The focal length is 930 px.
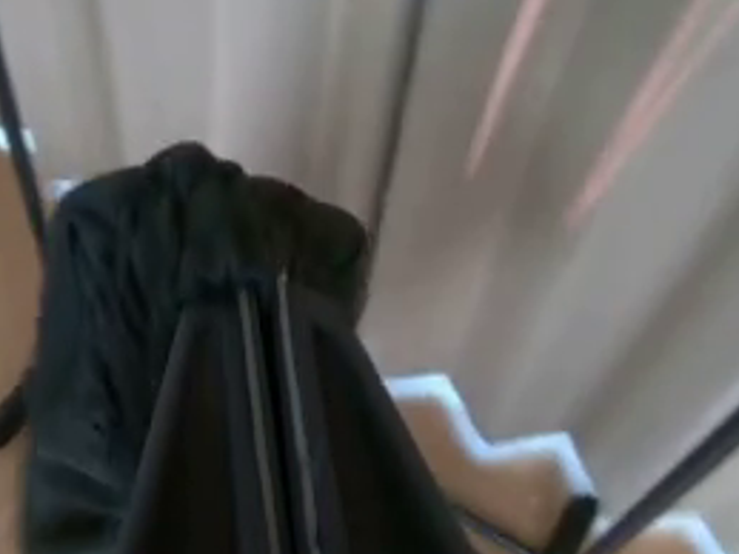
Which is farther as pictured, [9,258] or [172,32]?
[9,258]

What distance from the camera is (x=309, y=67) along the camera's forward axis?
1019mm

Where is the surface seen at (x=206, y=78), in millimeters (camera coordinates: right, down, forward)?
(-196, -238, 1122)

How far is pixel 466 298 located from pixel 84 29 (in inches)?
24.31

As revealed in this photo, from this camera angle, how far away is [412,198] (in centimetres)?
101.1

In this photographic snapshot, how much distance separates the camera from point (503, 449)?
4.475 ft

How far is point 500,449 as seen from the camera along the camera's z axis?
1364 millimetres

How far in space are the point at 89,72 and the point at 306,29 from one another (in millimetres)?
469

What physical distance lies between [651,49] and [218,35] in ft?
1.406

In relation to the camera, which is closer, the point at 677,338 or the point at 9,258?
the point at 677,338

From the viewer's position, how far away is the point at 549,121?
91.7cm

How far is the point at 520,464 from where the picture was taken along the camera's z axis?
4.449 feet

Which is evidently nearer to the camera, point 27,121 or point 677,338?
point 677,338

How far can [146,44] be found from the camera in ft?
3.628

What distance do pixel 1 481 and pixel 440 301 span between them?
2.167 ft

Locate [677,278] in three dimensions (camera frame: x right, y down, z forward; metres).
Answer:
(0.304, 0.004, 1.012)

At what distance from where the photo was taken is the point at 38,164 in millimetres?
1523

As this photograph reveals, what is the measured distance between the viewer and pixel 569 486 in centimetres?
134.2

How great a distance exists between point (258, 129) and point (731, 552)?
0.817m

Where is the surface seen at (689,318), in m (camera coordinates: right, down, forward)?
(0.316, 0.044, 1.013)

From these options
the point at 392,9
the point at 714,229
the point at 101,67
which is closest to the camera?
the point at 392,9

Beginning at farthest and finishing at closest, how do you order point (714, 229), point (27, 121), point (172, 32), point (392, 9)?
point (27, 121)
point (172, 32)
point (714, 229)
point (392, 9)

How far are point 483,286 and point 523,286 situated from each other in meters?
0.101
